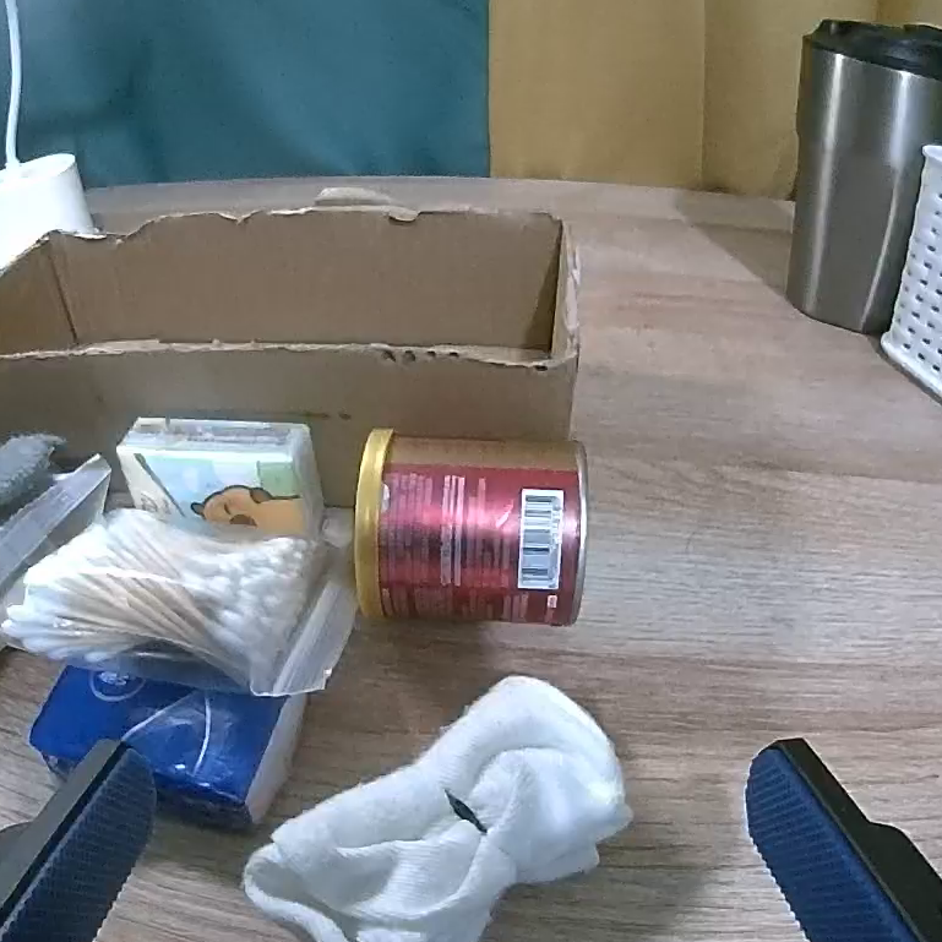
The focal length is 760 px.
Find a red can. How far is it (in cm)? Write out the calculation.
Position in the image: (473, 535)
Edge pixels: (356, 524), (586, 532)
Span in the image = √((586 − 356)² + (532 − 524)²) = 230 px
Real span ≈ 6.0 cm
Depth = focal length × real span / span in the image = 760 × 6.0 / 230 = 19.8 cm
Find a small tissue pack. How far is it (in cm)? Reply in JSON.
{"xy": [228, 474], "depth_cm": 22.6}
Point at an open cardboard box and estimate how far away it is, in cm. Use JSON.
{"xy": [265, 352], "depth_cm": 21.9}
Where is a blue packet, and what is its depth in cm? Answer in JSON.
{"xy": [179, 731], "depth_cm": 18.2}
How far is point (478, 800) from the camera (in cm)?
15.9
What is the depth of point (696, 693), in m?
0.21
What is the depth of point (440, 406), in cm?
22.9
